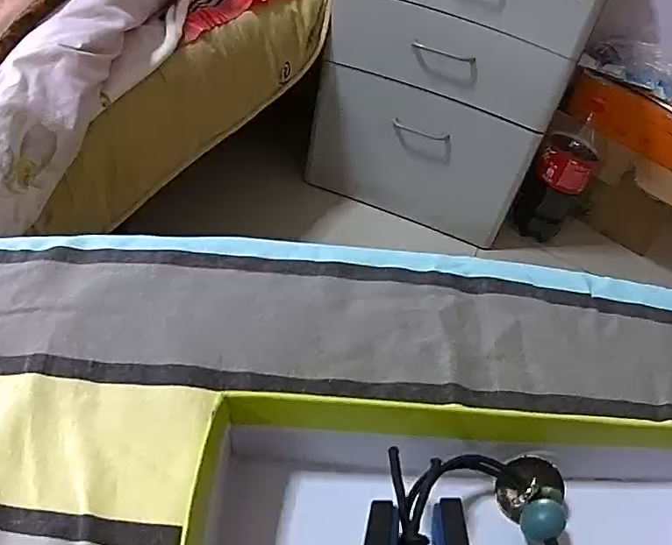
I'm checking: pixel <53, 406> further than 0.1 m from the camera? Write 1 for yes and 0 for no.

1

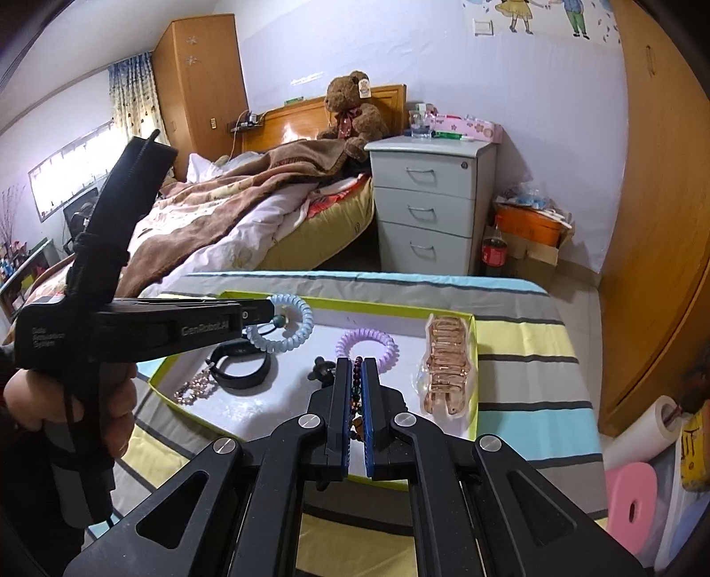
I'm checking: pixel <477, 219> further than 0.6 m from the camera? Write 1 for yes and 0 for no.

1

